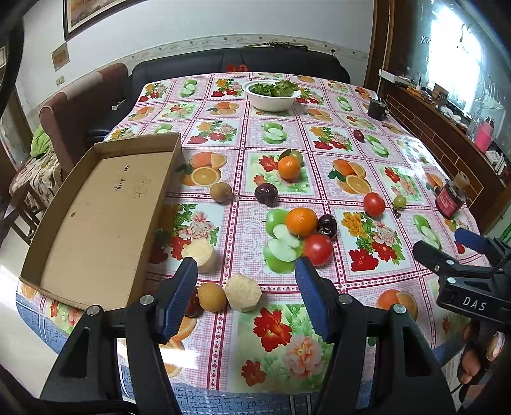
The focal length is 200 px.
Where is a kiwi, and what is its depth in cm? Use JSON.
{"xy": [220, 192], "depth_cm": 24.4}
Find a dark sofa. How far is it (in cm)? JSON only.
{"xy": [224, 63], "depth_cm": 119.0}
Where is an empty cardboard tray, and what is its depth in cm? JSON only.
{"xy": [95, 223], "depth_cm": 22.0}
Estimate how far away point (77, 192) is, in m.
0.261
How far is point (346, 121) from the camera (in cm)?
43.5
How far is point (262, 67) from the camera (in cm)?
120.7
